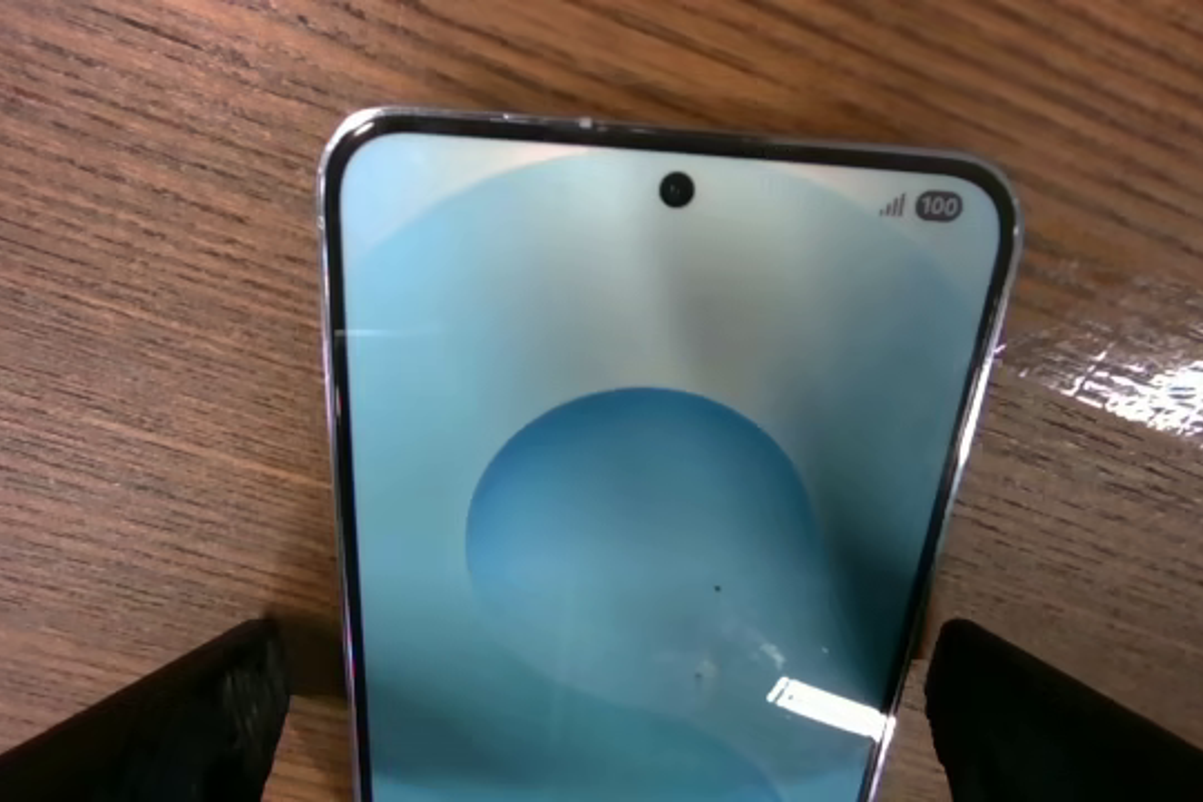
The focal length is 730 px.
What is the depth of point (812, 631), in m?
0.09
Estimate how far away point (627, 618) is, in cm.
8.7
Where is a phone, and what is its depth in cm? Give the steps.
Pixel: (662, 321)
Edge pixels: (335, 455), (965, 455)
Apparent span = 965 − 335 = 630 px
Physical span ≈ 7.1 cm
Distance from the camera = focal length × physical span ÷ apparent span = 730 × 7.1 ÷ 630 = 8.2 cm
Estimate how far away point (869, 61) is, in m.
0.08
